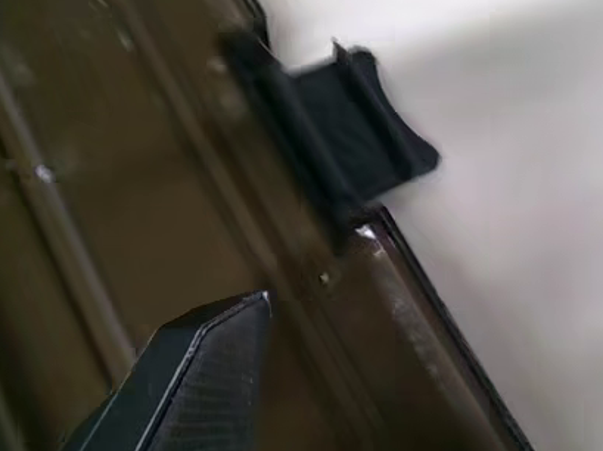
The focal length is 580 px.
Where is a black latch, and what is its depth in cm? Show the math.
Pixel: (351, 151)
Opposite edges: (276, 141), (378, 73)
Span in pixels = √((378 - 276)² + (141 - 73)²) = 123 px
Actual span ≈ 2.7 cm
Distance = focal length · actual span / span in pixels = 580 · 2.7 / 123 = 12.7 cm
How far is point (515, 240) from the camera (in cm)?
12.1
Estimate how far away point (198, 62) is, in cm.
12.6
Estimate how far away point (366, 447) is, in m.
0.11
